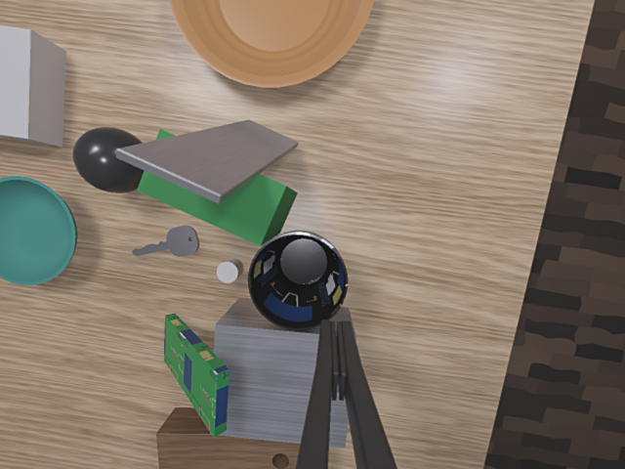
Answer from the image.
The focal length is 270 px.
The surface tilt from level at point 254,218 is 0 deg.
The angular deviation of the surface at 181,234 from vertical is 90 deg.
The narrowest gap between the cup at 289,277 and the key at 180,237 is 6.8 cm.
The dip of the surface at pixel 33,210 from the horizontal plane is 0 deg.
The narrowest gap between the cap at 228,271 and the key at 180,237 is 2.7 cm.
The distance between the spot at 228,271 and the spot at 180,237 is 5.5 cm.
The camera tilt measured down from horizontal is 84 deg.
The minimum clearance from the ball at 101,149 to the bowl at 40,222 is 3.4 cm.
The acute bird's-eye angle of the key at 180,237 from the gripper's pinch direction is 14 deg.
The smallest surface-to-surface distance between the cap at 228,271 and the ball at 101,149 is 8.8 cm.
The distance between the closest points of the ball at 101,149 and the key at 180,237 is 4.0 cm.
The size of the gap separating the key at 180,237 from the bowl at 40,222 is 4.0 cm.
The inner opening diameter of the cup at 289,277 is 6.1 cm.
